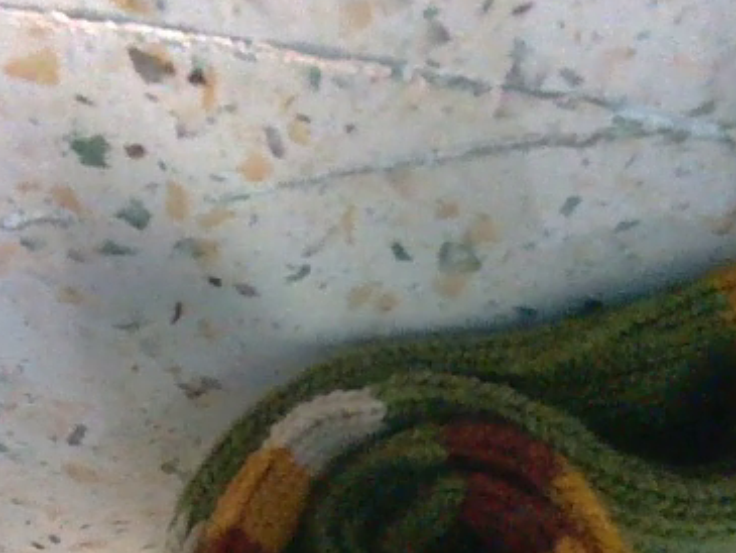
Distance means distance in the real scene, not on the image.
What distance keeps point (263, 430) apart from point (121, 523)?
27 mm

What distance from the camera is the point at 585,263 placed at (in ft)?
0.228

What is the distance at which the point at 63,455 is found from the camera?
0.254 ft

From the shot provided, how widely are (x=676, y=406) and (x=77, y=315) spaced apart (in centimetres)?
5.6

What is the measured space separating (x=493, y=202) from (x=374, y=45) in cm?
1.7

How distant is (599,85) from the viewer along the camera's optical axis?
0.060 m

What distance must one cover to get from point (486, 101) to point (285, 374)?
3.1 centimetres

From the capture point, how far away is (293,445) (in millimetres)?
67

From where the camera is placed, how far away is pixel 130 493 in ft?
0.269

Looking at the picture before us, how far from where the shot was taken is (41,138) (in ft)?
0.188

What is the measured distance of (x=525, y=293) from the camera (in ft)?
0.233

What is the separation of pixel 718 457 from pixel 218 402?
0.160ft

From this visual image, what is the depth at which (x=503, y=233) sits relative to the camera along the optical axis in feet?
0.219

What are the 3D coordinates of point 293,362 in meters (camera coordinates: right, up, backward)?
(-0.007, -0.008, -0.073)

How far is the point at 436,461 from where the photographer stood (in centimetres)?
6.8

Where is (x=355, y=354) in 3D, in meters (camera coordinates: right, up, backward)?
(-0.001, -0.007, -0.072)

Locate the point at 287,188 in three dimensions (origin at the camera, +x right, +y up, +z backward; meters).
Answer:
(-0.006, 0.007, -0.062)
